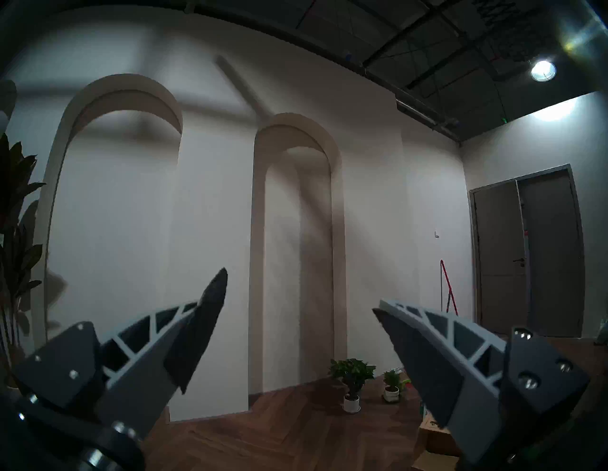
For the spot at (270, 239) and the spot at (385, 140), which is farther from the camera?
The spot at (385, 140).
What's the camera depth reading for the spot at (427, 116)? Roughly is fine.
About 10 ft.
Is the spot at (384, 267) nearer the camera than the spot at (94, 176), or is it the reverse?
The spot at (94, 176).
